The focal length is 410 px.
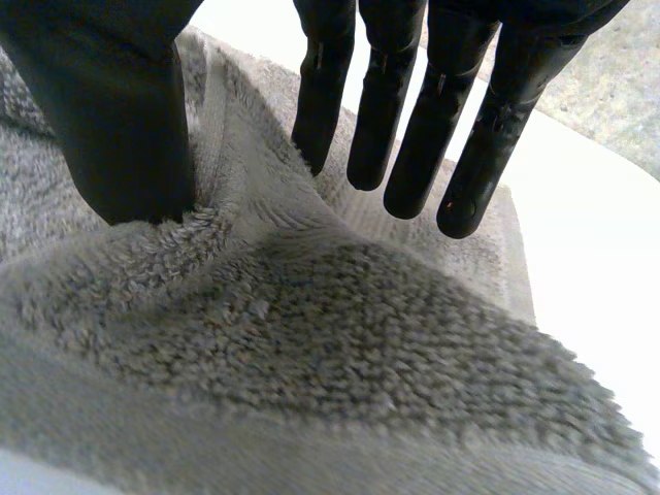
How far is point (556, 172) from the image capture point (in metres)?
0.37

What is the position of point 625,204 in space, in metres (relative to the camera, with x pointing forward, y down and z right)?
(0.384, -0.038, 0.285)

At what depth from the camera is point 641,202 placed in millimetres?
413

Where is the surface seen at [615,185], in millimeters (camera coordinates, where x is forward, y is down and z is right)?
(424, -62, 304)

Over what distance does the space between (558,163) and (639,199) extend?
0.357ft

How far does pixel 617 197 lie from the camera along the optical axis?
1.282ft

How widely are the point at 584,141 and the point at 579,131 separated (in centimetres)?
4.1

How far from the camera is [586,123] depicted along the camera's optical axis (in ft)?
1.88

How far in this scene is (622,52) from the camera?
1.700 feet

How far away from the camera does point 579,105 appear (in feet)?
1.85

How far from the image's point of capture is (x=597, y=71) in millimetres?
537

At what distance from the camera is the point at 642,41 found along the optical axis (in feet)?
1.66

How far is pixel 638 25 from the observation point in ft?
1.64

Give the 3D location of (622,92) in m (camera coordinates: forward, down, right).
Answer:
(0.540, -0.204, 0.397)
